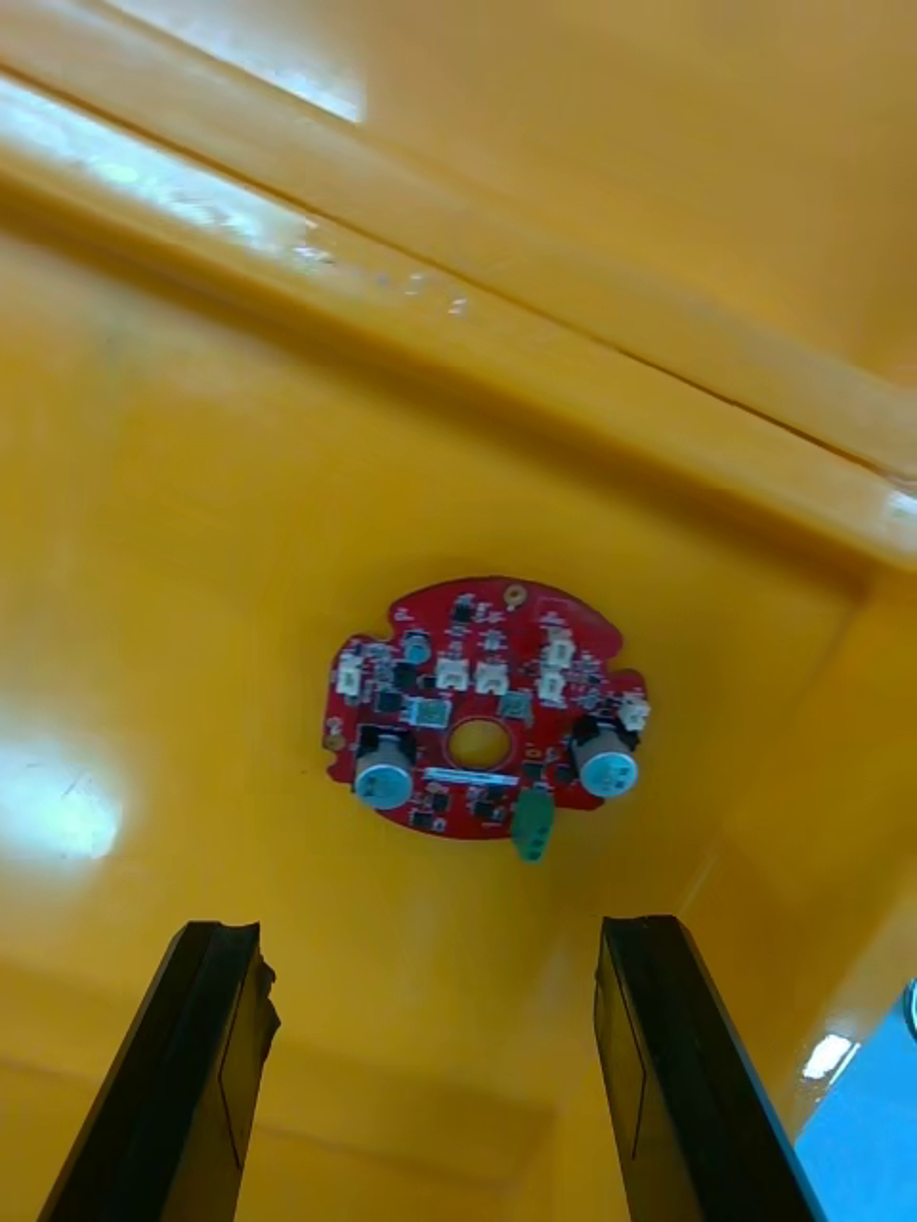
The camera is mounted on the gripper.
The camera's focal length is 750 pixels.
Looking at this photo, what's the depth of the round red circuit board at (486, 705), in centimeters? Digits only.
21.5
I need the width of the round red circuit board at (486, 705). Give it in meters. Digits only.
0.089
